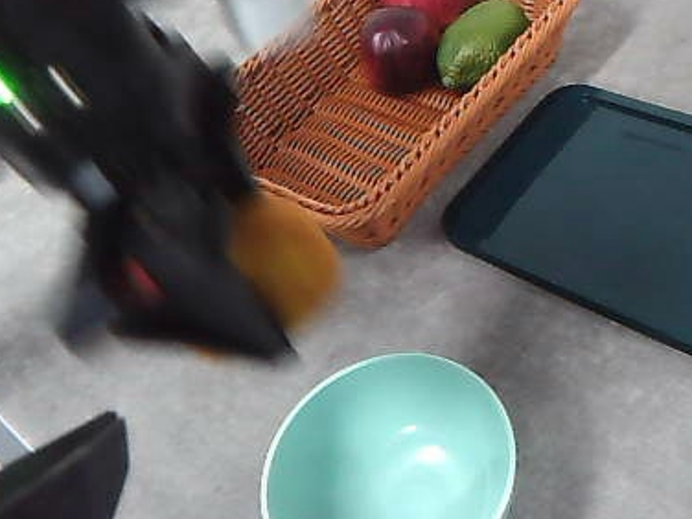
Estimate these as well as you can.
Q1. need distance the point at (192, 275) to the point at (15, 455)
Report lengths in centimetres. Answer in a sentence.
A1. The direct distance between the point at (192, 275) and the point at (15, 455) works out to 31.4 centimeters.

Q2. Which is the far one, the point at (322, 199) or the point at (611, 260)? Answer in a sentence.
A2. Of the point at (322, 199) and the point at (611, 260), the more distant from the viewpoint is the point at (322, 199).

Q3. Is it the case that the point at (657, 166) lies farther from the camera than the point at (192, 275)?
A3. yep

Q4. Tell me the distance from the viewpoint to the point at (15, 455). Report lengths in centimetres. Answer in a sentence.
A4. In camera coordinates, the point at (15, 455) has a depth of 52.7 centimeters.

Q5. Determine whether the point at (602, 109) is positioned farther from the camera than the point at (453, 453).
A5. yep

